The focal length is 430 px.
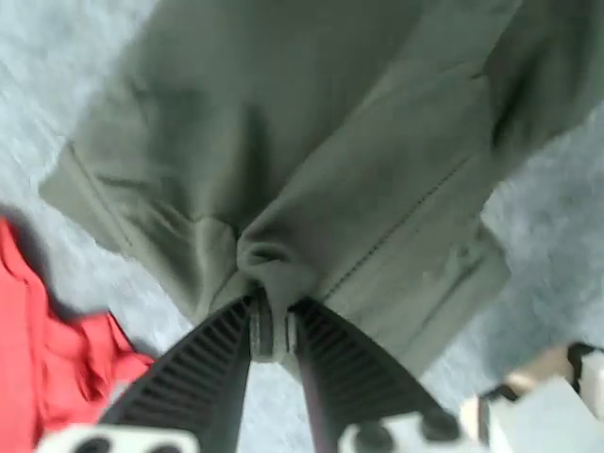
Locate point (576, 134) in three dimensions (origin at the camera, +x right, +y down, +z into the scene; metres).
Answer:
(0.127, -0.043, 0.196)

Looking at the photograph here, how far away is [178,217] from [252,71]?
0.07 metres

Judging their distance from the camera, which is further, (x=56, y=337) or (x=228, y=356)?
(x=56, y=337)

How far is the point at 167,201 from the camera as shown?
196 mm

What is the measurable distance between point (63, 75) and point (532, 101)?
0.22 metres

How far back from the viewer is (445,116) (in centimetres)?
18.3

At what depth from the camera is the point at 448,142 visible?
7.30 inches

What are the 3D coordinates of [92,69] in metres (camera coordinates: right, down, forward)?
(-0.100, -0.076, 0.207)

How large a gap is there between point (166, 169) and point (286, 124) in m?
0.06

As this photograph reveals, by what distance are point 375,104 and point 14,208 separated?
0.20m

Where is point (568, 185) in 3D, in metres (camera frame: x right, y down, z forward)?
(0.128, -0.020, 0.204)

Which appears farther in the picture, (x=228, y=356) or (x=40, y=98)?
(x=40, y=98)

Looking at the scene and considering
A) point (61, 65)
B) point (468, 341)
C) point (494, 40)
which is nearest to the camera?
point (494, 40)

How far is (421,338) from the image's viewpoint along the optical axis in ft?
0.70

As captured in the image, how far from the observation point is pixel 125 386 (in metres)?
0.27

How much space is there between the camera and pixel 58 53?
20.6 cm

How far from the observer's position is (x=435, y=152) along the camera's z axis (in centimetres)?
18.6

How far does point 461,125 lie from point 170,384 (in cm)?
15.6

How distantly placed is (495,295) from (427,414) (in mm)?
164

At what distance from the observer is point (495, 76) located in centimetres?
18.4

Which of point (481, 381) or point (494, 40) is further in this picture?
point (481, 381)

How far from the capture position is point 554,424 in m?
0.22

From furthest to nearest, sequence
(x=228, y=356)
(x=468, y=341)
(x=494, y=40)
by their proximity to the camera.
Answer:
(x=468, y=341), (x=494, y=40), (x=228, y=356)
